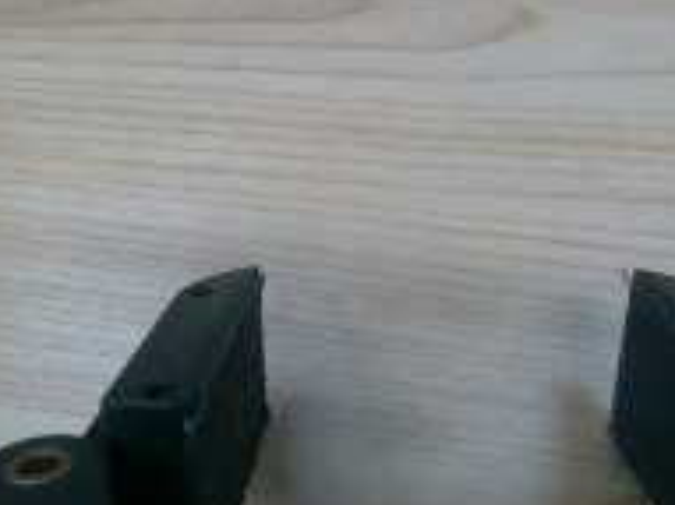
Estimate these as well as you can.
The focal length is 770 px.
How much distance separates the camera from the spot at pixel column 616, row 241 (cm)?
12.5 cm.
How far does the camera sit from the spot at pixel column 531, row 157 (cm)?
13.5 cm.
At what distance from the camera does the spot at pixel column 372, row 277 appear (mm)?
123 mm.
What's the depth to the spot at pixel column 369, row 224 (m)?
0.129 m.
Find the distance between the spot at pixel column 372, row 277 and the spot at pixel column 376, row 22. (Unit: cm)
6.0 cm.
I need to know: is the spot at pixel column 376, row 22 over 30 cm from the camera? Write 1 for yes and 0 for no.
0
